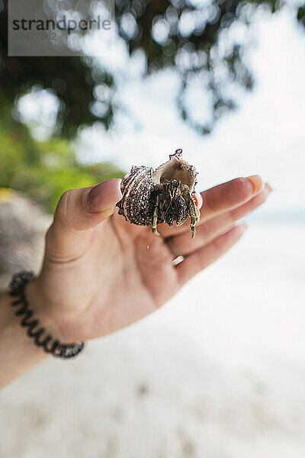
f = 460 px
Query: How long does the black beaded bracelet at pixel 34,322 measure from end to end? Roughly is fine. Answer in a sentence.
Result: The span of the black beaded bracelet at pixel 34,322 along its longest direction is 60 mm.
